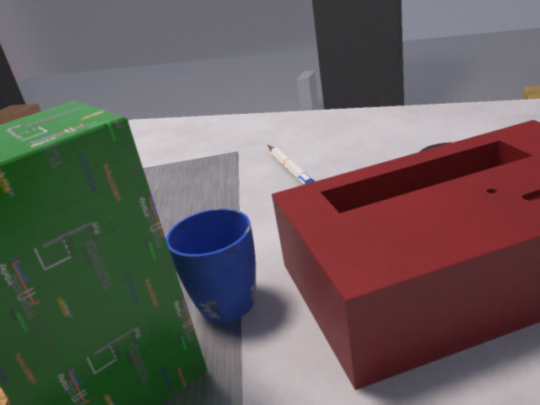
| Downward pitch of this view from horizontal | 29 deg |
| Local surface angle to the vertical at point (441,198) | 90 deg |
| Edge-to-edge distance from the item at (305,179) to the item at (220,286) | 11.2 cm |
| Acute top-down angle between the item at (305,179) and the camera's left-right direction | 70 deg |
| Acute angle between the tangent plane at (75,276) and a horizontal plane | 90 deg |
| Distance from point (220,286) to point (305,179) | 16.1 cm |
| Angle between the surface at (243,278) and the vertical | 7 deg |
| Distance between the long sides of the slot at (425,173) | 2.7 cm |
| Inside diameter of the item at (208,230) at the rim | 4.3 cm |
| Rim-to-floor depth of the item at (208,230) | 4.6 cm |
